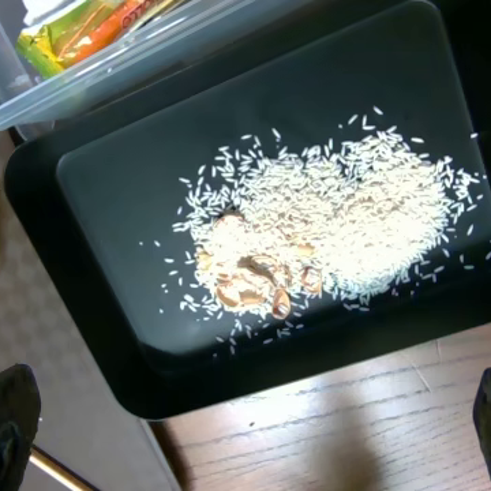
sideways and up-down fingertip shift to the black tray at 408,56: Right 8.6 centimeters, up 6.4 centimeters
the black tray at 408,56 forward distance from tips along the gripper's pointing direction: 19.4 centimeters
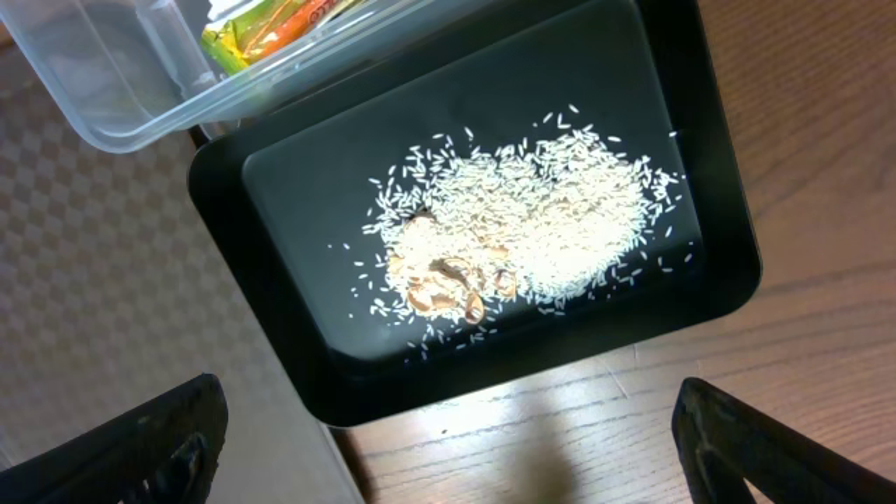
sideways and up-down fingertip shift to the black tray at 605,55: Right 8.6 centimeters, up 6.5 centimeters
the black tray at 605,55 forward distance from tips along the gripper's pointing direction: 19.3 centimeters
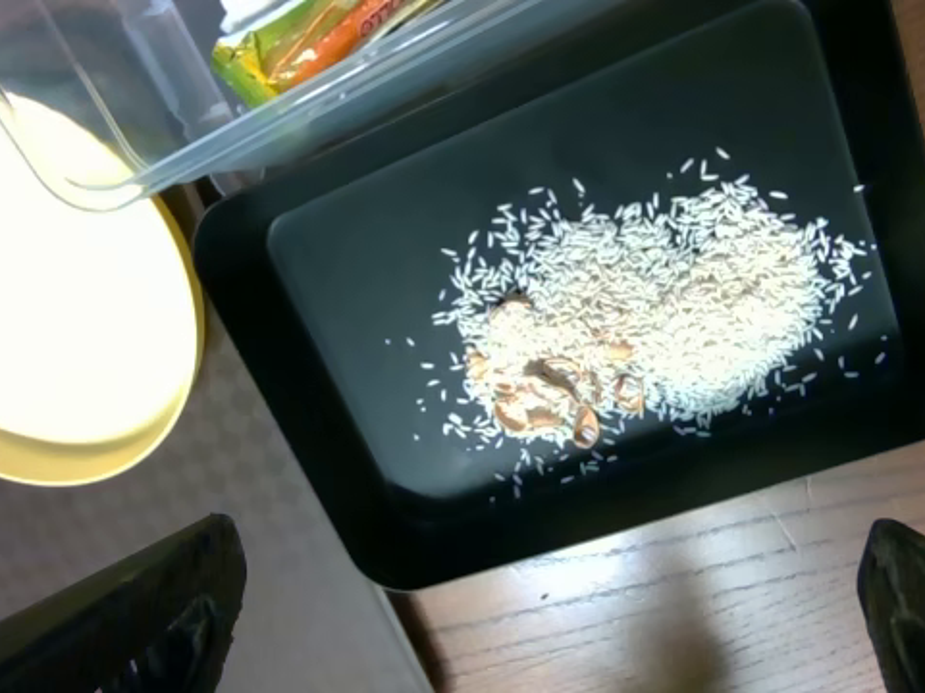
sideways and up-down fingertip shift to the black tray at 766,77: Right 8.6 centimeters, up 6.5 centimeters
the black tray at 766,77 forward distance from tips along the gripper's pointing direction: 19.4 centimeters
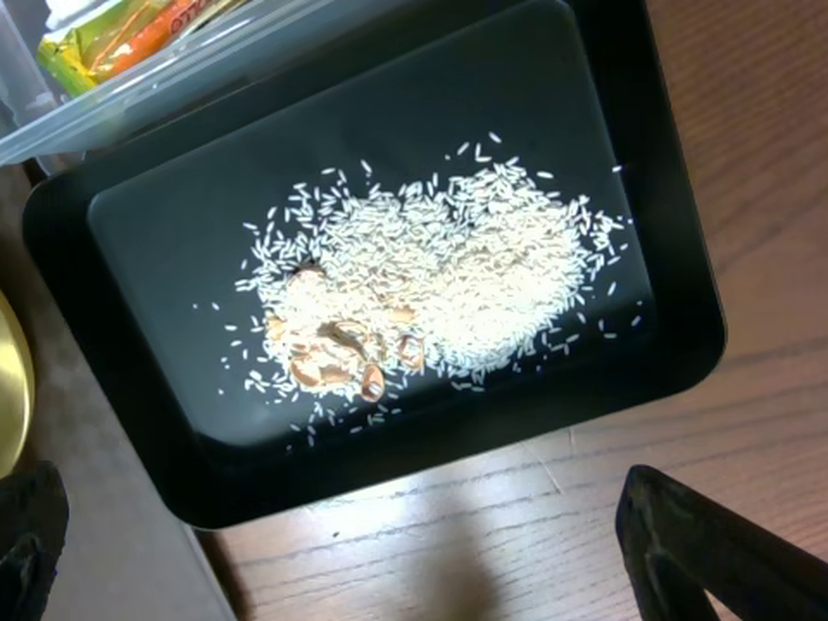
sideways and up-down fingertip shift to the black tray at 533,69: Right 8.6 centimeters, up 6.5 centimeters
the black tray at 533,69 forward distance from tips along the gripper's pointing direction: 19.4 centimeters
